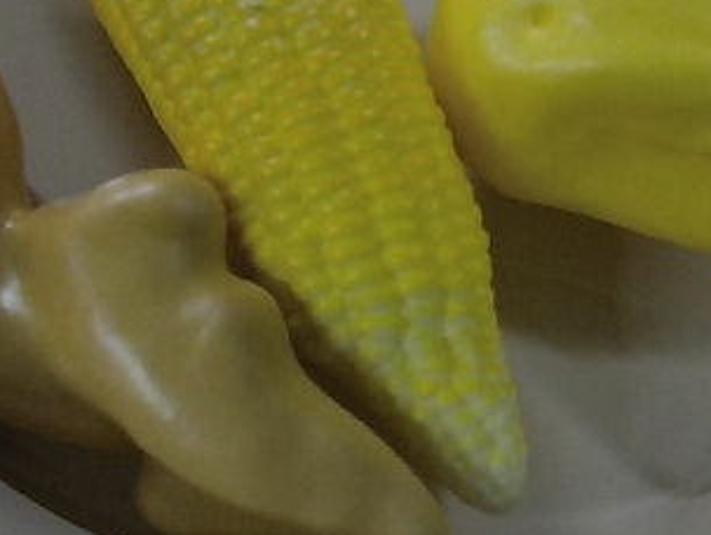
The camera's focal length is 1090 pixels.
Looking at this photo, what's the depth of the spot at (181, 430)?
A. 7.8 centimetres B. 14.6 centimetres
B
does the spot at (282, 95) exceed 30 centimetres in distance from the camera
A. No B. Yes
A
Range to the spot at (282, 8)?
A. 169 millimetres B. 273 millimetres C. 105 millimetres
A
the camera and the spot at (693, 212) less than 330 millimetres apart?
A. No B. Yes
B
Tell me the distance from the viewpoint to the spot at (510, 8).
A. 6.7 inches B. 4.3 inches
A
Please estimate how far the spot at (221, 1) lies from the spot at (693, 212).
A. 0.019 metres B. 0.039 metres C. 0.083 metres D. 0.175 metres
C
